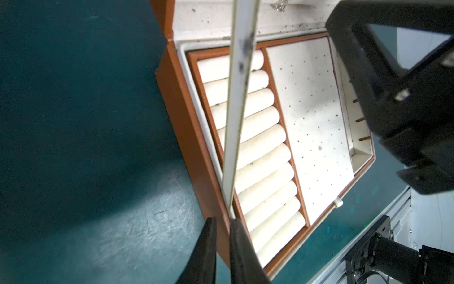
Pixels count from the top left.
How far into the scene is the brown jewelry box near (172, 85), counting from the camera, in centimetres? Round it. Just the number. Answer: 10
